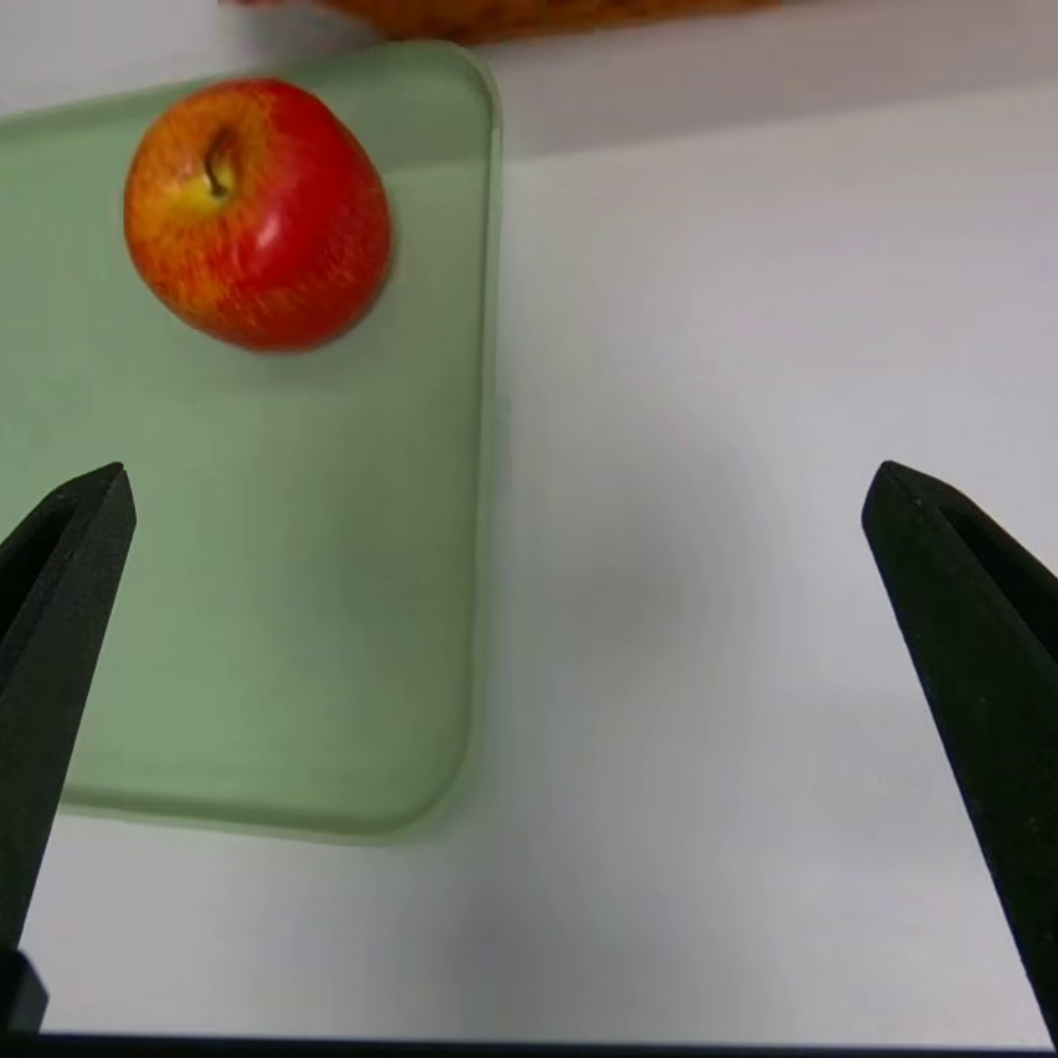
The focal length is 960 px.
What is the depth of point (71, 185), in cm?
38.4
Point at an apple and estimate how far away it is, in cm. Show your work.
Position in the image: (259, 218)
Edge pixels: (164, 115), (351, 323)
Apparent size = √((351 - 164)² + (323 - 115)²) = 280 px
True size ≈ 8.3 cm
Distance from the camera = focal length × true size / apparent size = 960 × 8.3 / 280 = 28.5 cm
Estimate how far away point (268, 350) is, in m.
0.311
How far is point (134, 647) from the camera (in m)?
0.333
